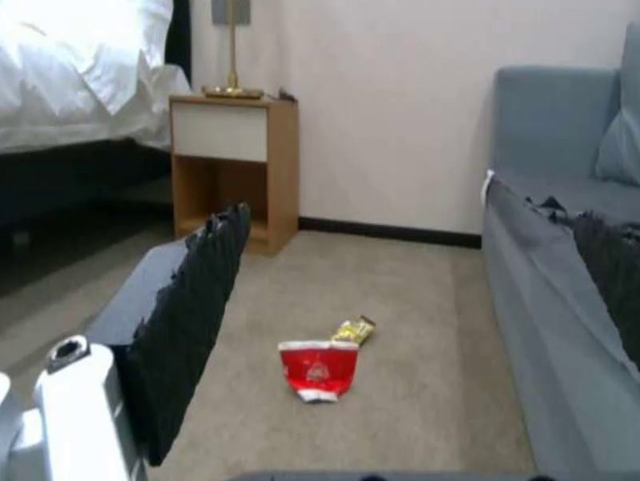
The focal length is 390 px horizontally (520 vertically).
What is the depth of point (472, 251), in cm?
167.1
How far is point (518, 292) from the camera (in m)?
0.779
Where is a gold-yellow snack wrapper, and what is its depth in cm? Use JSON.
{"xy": [365, 329], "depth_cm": 103.1}
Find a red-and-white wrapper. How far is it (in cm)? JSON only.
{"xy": [320, 367], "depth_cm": 83.4}
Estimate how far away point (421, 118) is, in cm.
166.0
